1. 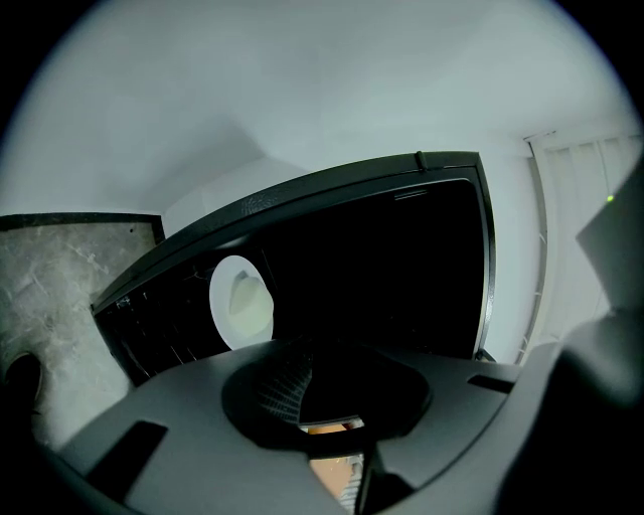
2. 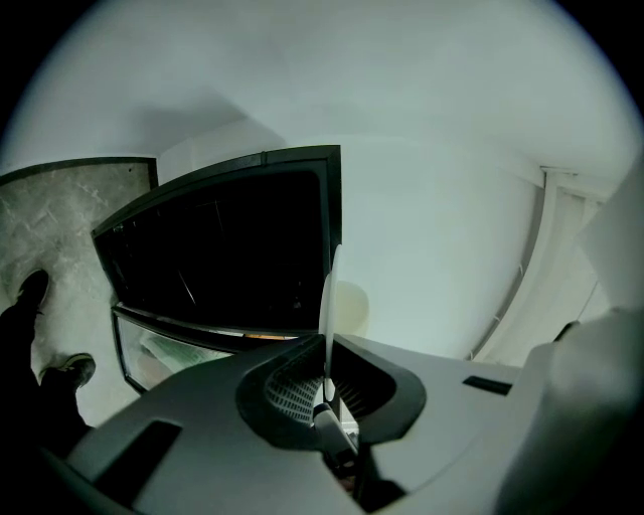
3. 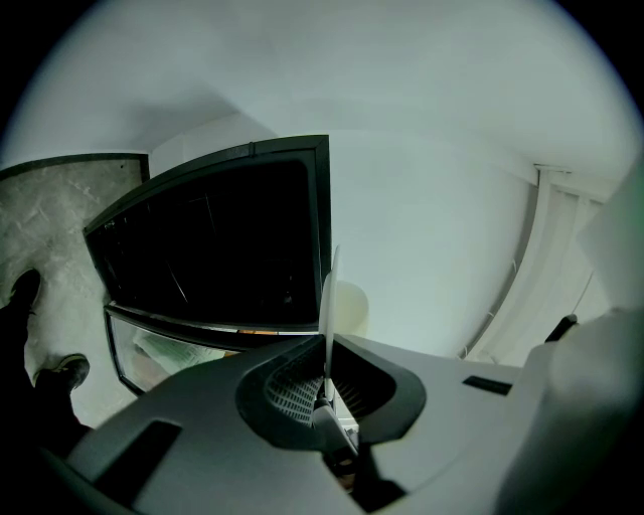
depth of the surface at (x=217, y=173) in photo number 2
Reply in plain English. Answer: Roughly 188 millimetres from the viewpoint.
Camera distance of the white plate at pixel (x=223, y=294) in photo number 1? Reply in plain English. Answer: Close to 163 millimetres.
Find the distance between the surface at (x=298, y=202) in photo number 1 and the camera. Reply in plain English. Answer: Looks like 120 millimetres.
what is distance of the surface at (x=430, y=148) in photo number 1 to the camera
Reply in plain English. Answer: Roughly 504 millimetres from the viewpoint.
